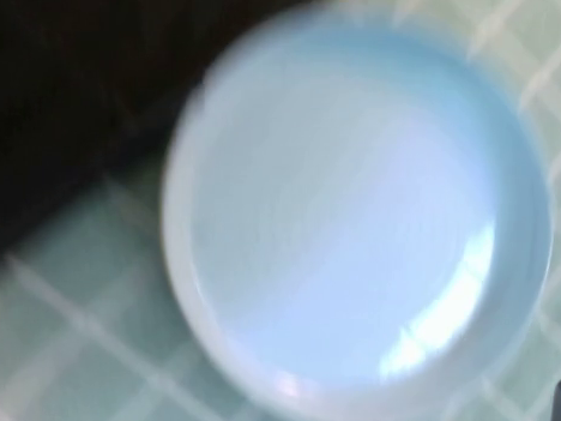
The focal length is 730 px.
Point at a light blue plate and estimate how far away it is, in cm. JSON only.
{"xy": [355, 211], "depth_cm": 35.6}
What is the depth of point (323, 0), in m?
0.372
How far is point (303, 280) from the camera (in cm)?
34.3
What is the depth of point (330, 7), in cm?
37.7
